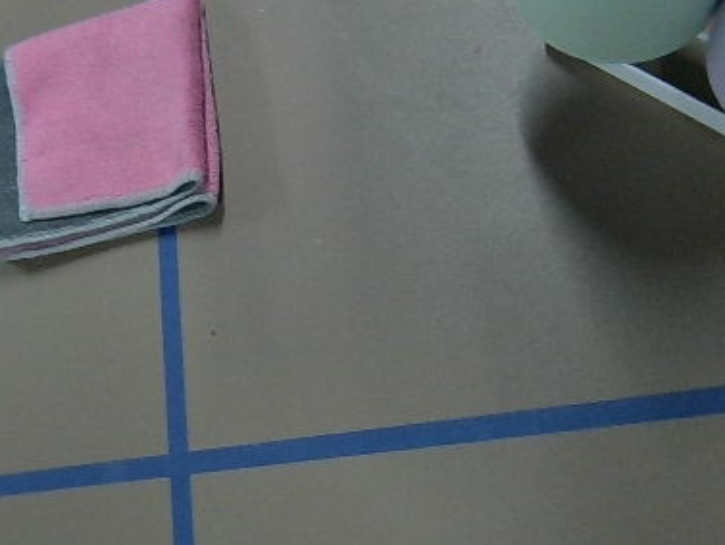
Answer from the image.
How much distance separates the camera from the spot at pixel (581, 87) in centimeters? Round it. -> 39
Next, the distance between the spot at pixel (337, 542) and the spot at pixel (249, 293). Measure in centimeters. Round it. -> 11
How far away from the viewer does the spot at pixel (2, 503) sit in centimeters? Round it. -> 40
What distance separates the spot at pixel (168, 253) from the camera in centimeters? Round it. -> 41
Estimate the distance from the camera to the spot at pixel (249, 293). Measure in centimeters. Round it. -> 40
